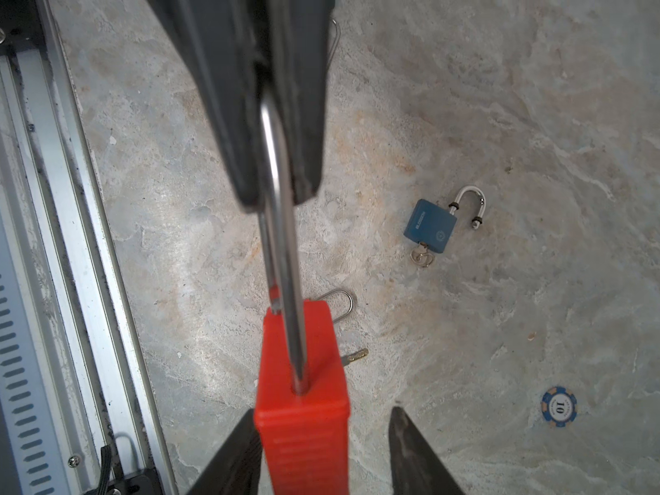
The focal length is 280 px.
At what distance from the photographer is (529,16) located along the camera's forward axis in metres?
0.356

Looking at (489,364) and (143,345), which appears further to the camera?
(489,364)

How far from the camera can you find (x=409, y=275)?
0.307 meters

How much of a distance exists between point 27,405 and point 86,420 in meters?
0.058

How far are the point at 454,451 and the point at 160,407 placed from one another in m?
0.312

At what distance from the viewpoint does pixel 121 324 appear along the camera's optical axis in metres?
0.266

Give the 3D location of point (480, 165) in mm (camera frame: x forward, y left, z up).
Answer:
(330, -170, 86)

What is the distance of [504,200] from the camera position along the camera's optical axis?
0.329 meters

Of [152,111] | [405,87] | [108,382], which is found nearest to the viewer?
[108,382]

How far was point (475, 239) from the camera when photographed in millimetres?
320

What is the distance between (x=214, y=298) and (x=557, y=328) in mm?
380

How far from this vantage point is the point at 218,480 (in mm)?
60

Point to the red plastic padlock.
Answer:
(300, 428)

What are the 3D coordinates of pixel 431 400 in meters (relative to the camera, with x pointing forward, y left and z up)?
(0.296, -0.109, -0.155)

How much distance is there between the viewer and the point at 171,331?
0.896 ft

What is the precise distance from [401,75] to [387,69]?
1.8 centimetres

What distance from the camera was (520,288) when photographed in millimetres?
320

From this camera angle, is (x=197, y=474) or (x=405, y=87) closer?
(x=197, y=474)
